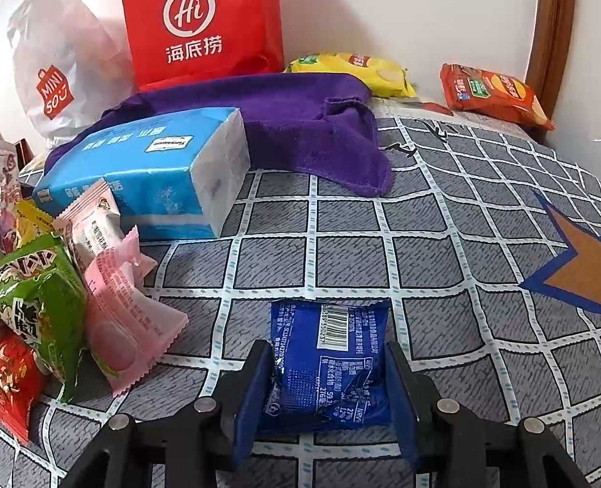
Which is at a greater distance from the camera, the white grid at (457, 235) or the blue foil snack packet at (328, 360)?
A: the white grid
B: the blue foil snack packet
A
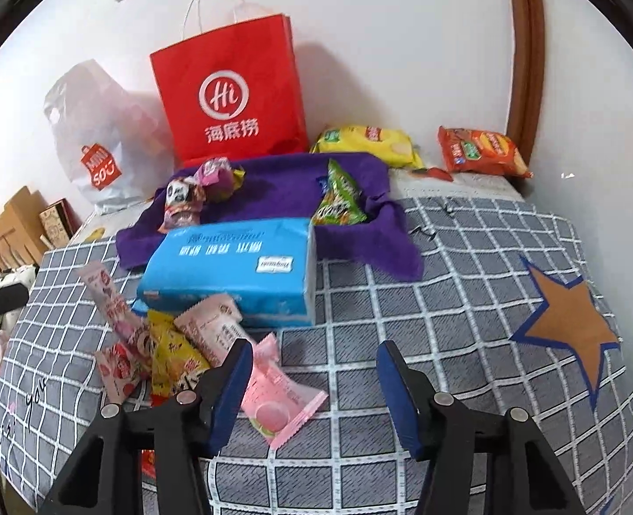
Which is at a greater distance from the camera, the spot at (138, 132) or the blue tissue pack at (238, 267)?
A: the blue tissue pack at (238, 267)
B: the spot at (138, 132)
B
